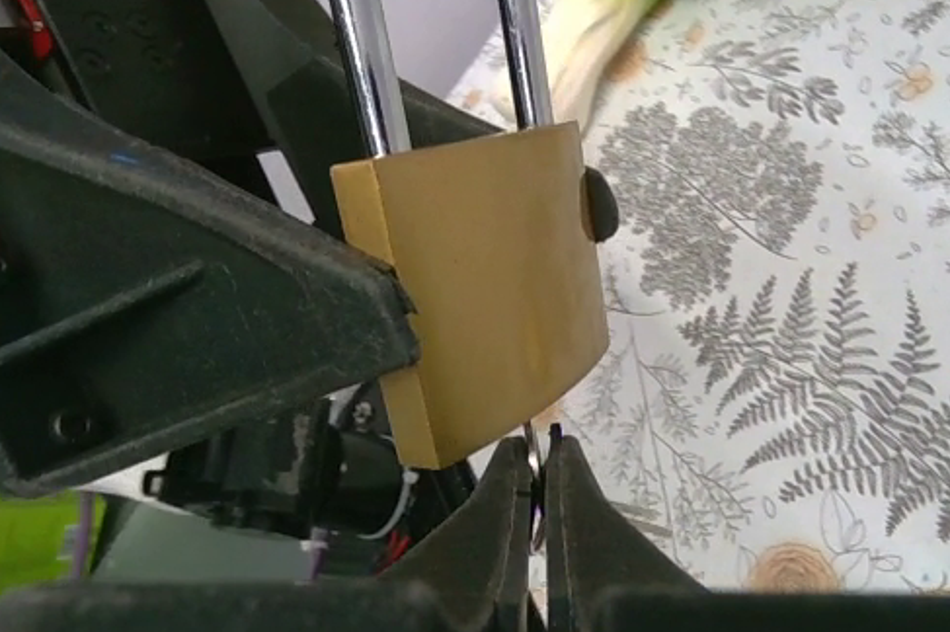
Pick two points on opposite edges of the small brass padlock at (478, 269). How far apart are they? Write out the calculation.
Physical size ≈ 4.4 cm
Edge pixels: (453, 144), (510, 429)
Size in pixels = √((510 − 453)² + (429 − 144)²) = 291 px
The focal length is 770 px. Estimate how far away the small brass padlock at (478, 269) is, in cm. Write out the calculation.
Distance = focal length × physical size ÷ size in pixels = 770 × 4.4 ÷ 291 = 11.6 cm
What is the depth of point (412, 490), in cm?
46.7
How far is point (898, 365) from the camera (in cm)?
30.2
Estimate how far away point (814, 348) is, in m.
0.329
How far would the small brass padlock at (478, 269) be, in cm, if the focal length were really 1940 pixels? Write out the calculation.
Distance = focal length × physical size ÷ size in pixels = 1940 × 4.4 ÷ 291 = 29.3 cm
